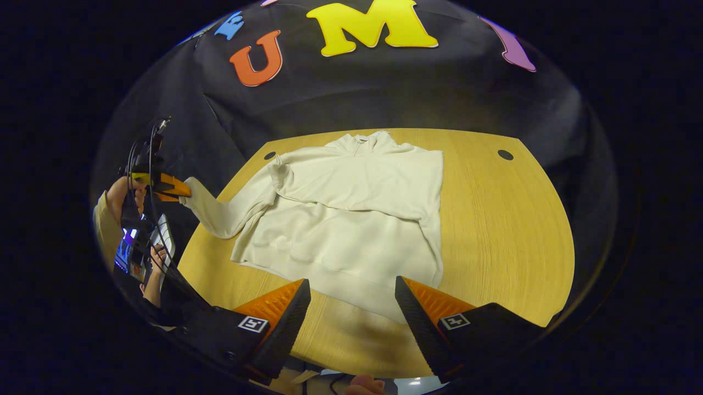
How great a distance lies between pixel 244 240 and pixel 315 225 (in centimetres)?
18.8

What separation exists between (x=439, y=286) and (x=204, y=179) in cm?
119.3

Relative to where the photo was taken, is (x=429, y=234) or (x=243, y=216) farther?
(x=243, y=216)

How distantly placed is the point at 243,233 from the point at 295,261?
17.1 centimetres

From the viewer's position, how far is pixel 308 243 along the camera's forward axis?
307 millimetres

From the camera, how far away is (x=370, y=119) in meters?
0.580

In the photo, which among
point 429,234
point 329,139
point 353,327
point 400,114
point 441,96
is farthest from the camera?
point 329,139

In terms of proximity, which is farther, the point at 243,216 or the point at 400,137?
the point at 400,137

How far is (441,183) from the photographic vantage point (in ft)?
1.146

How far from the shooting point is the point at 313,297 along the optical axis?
0.253m

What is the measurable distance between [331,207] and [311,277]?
17.5cm

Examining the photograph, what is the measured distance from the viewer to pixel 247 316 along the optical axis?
0.220 ft

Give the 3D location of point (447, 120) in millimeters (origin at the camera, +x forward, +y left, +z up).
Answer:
(492, -333, 325)

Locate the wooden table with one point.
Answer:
[510,230]

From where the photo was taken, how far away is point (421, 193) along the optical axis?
34.0 centimetres

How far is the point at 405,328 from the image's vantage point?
0.620ft

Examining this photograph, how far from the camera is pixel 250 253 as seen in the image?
33.3cm

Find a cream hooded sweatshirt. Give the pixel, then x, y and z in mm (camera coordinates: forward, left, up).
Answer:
[351,214], at (346, 2, -27)

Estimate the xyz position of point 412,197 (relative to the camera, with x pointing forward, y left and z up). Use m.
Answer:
(0.337, -0.119, 0.011)
